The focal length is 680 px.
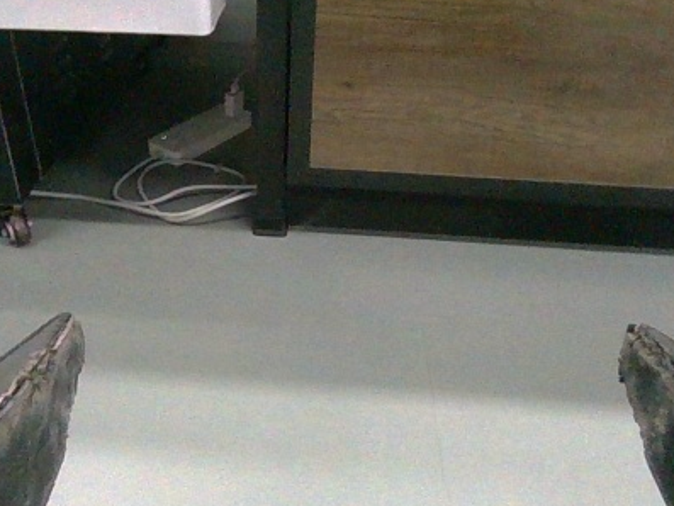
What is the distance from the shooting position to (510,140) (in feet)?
2.976

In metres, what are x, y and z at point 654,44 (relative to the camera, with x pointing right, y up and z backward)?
(0.384, 0.252, -0.823)

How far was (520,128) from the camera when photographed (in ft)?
2.939

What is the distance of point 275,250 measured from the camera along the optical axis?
978 millimetres

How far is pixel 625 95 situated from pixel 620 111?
0.070 ft

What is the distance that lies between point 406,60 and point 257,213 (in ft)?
1.019

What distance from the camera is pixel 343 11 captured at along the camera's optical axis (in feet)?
2.643

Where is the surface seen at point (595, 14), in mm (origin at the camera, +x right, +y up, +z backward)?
(306, 283, -801)

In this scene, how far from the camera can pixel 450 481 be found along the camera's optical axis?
0.714 meters

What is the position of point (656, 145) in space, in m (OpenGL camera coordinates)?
(0.418, 0.143, -0.906)

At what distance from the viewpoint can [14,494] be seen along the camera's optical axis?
0.081 m

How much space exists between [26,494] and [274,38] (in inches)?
31.27

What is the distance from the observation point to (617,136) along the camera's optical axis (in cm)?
89.9

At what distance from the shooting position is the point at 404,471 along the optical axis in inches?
28.43

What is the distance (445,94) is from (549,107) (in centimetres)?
13.4

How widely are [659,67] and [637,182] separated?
0.167 meters

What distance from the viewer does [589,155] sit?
917 millimetres
